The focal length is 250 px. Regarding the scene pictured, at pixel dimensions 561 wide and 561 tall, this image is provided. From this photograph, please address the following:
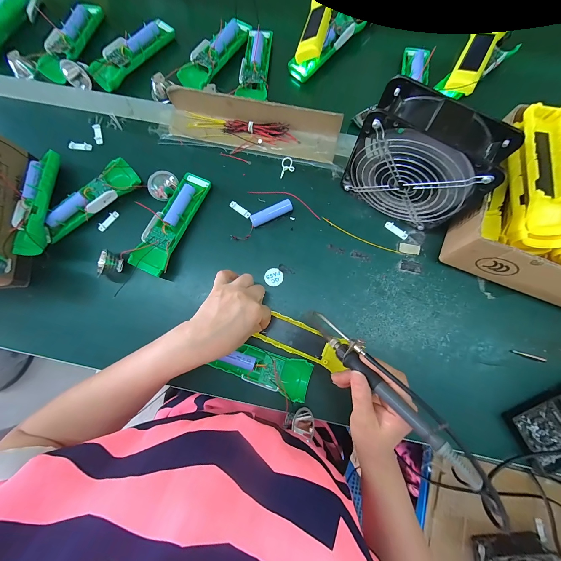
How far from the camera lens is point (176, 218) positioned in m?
0.37

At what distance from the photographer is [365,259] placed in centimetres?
37.5

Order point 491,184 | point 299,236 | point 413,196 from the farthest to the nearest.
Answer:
1. point 299,236
2. point 413,196
3. point 491,184

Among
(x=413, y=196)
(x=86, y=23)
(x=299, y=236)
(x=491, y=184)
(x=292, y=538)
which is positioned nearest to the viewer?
(x=292, y=538)

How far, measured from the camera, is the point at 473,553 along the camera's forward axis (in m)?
0.46

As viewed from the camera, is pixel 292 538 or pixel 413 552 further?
pixel 413 552

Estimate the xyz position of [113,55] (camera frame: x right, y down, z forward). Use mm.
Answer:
(-291, -393, 435)

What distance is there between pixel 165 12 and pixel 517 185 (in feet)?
3.15

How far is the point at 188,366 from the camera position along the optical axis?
25.5 cm

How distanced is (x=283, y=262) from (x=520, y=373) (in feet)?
1.19

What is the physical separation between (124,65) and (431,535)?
1.02 metres

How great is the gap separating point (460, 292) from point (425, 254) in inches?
2.90

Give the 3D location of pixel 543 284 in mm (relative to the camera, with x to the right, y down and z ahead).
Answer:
(332, 5, 315)

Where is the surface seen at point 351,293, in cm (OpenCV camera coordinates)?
(10.4, 2.0, 36.7)

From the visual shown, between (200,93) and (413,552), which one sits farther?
(200,93)

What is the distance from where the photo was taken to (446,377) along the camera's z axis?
34.4cm

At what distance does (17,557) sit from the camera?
5.47 inches

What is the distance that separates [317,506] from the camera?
20.0cm

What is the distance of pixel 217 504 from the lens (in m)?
0.18

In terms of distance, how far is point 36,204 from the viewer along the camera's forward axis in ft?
1.16

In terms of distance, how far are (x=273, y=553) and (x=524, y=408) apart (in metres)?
0.36

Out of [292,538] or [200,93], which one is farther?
[200,93]

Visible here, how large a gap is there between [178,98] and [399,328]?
497mm
